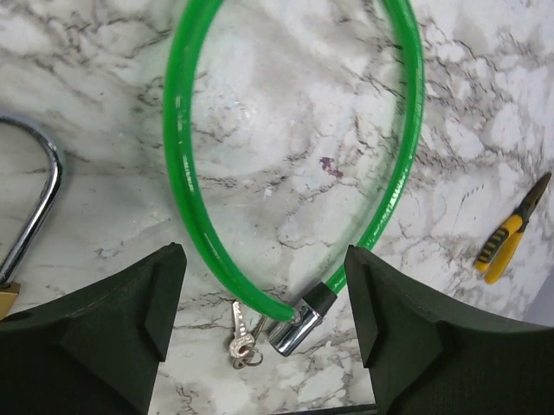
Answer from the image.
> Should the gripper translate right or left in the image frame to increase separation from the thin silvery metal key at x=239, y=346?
right
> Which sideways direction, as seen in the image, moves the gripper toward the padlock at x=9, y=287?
left
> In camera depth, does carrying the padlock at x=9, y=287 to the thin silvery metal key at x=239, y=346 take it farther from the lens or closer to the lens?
farther
